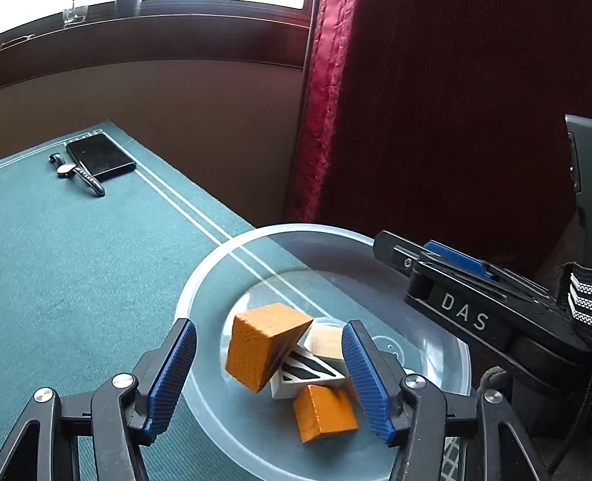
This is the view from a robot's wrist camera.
If I'm looking through this camera, how far away is the point at <418, 125>? In mm, please. Number only. Answer: 474
The point at <234, 478> — depth? In mm, please. Number only. Answer: 124
For my depth test, please say which of the point at <105, 271> and the point at <452, 310> is the farther object. Answer: point at <105, 271>
Which object lies further away from the lens, the point at <38, 267> or the point at <81, 116>? Answer: point at <81, 116>
